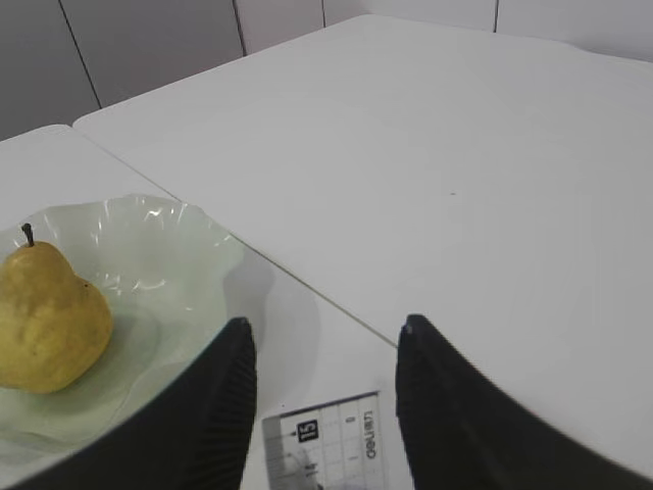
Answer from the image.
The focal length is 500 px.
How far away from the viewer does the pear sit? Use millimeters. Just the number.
291
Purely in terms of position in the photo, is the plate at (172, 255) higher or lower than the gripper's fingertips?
higher
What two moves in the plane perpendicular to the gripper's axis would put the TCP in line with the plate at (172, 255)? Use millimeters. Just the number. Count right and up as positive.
(-109, -103)
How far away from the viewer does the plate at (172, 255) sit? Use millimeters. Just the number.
378
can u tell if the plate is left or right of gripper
left
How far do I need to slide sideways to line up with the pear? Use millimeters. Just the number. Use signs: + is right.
-155
